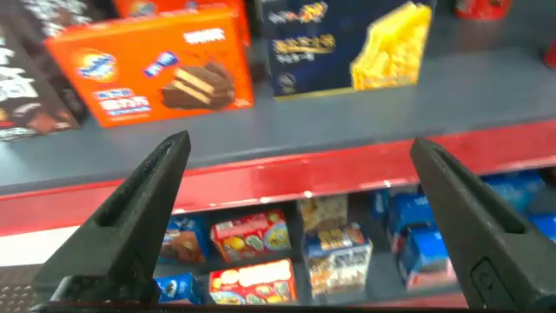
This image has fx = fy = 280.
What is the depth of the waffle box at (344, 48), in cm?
29.1
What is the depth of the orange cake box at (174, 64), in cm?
28.0
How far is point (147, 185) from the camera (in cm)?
9.3
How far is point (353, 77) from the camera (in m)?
0.309
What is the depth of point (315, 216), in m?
0.623
